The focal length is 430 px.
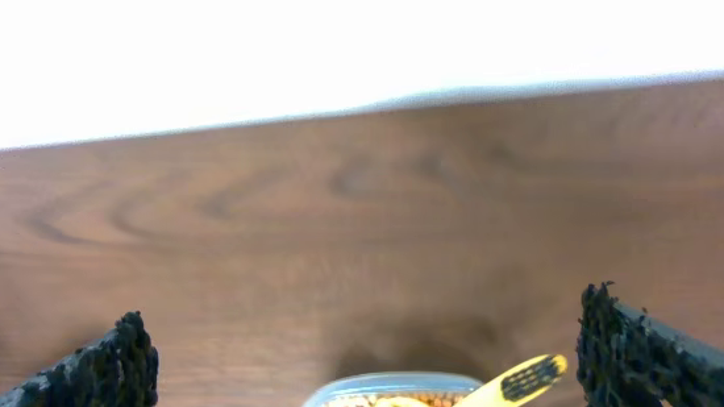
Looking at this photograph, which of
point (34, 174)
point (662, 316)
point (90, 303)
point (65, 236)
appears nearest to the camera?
point (662, 316)

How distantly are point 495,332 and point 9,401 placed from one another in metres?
0.380

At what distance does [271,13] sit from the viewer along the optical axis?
13.27 inches

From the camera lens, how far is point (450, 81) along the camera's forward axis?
440mm

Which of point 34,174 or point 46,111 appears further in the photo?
point 34,174

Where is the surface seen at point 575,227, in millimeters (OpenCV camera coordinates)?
(209, 23, 422)

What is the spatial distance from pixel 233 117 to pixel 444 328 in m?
0.317

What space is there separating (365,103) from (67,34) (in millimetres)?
279

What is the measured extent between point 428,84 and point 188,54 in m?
0.234

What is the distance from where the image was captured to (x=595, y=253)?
1.348 ft

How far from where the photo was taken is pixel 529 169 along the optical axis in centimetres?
44.7

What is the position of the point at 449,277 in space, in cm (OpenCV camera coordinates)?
(8.3, 7.0, 41.2)

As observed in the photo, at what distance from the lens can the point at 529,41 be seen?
0.389 metres

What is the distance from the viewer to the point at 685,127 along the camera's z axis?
45.3 centimetres

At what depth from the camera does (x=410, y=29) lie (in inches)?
14.38

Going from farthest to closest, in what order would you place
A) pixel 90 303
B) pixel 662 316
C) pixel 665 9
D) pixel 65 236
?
pixel 65 236, pixel 90 303, pixel 662 316, pixel 665 9

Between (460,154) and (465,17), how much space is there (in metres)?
0.147

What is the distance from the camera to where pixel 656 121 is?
0.457m

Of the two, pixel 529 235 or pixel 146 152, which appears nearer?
pixel 529 235

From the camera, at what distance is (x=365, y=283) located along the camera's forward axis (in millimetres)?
416

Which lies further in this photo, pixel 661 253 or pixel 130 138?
pixel 130 138

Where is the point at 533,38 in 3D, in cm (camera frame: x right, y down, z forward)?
(15.6, -15.0, 38.7)

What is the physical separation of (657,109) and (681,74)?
0.143 feet
